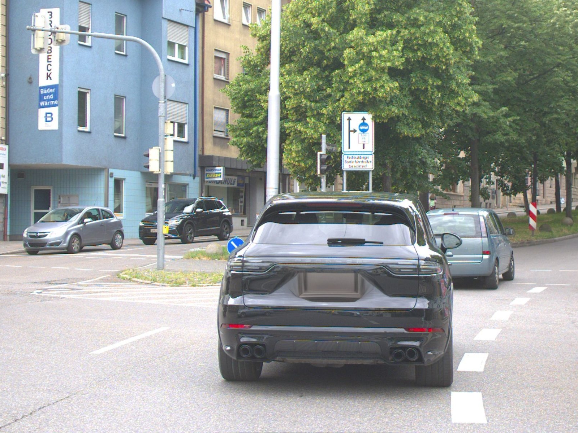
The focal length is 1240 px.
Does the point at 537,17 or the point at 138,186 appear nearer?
the point at 537,17

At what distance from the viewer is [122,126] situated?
1919 inches

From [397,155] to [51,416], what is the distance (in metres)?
27.5

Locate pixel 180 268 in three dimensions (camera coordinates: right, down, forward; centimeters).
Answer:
(-275, 130, 3144)

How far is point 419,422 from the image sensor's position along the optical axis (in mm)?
8844

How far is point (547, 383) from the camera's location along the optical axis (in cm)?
1117

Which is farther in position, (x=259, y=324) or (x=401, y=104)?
(x=401, y=104)

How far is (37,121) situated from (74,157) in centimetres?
203

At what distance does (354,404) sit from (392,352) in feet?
1.99

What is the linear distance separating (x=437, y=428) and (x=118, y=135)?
4073cm

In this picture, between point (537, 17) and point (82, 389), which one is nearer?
point (82, 389)

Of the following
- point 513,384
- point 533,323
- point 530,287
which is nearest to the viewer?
point 513,384

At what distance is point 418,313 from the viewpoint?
9415 millimetres

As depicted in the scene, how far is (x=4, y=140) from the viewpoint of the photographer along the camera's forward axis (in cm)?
4550

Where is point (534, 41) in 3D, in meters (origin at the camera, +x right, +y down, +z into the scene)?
(8.27, -5.86, 41.54)

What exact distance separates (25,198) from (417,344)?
41808mm

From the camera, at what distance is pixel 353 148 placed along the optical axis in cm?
3411

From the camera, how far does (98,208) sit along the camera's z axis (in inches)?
1544

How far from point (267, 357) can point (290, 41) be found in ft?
79.4

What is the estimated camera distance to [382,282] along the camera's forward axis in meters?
9.25

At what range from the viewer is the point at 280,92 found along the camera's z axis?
3770cm

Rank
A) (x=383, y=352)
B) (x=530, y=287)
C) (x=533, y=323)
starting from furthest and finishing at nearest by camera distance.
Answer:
(x=530, y=287), (x=533, y=323), (x=383, y=352)

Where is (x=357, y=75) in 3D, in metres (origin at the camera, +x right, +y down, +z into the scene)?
(1.92, -3.90, 34.49)
